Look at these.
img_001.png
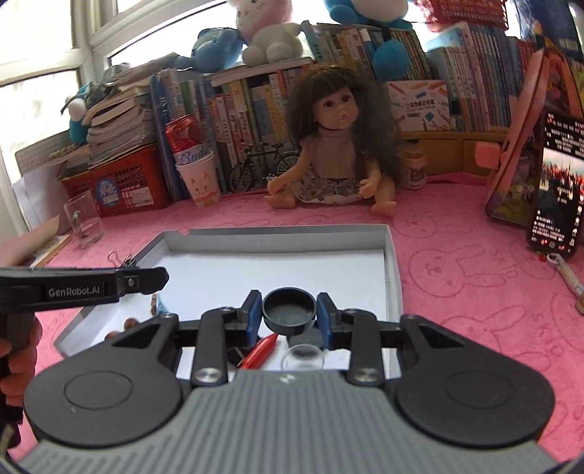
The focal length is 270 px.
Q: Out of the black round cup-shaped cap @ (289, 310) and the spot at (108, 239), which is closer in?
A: The black round cup-shaped cap @ (289, 310) is closer to the camera.
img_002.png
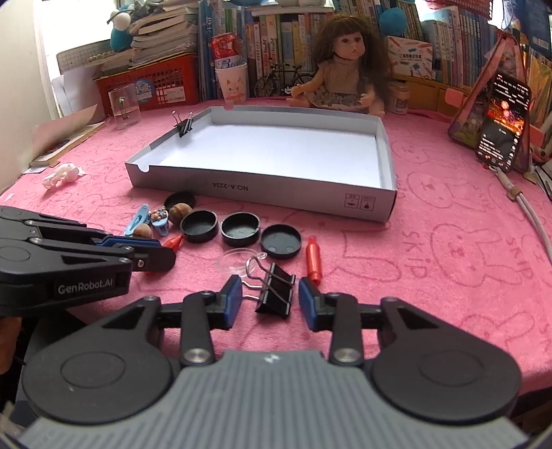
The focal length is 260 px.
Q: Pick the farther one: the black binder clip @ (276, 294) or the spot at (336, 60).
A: It's the spot at (336, 60).
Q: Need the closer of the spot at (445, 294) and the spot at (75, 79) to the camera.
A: Should be the spot at (445, 294).
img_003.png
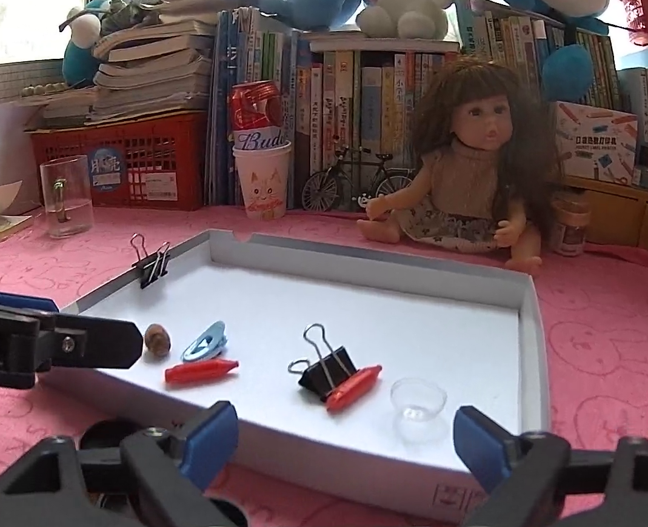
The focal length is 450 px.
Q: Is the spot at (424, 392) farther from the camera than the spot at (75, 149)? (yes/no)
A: No
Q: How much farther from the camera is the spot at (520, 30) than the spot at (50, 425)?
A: About 32.0 cm further away.
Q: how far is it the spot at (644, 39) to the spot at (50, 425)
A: 83.0 cm
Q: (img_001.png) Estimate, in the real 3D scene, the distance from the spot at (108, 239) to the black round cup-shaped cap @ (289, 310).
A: My estimate is 50.5 cm.
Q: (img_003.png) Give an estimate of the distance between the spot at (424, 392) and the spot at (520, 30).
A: Around 54.5 cm.
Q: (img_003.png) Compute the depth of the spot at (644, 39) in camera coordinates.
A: Maybe 49.6 cm.
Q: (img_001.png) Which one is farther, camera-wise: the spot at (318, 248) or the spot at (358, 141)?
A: the spot at (358, 141)
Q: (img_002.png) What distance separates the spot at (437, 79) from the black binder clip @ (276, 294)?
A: Approximately 65.1 cm.
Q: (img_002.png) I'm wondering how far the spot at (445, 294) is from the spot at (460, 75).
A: ~63.4 cm
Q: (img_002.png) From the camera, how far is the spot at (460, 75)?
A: I'd say 45.6 cm.
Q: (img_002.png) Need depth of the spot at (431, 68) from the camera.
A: About 46.5 cm from the camera.
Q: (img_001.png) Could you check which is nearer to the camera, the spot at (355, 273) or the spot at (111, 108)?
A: Looks like the spot at (355, 273).
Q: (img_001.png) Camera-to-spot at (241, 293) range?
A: Around 27.3 cm.
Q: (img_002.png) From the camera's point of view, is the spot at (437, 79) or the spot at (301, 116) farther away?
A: I think the spot at (437, 79).
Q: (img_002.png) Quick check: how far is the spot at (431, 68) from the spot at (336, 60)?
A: Estimated: 26.1 cm.
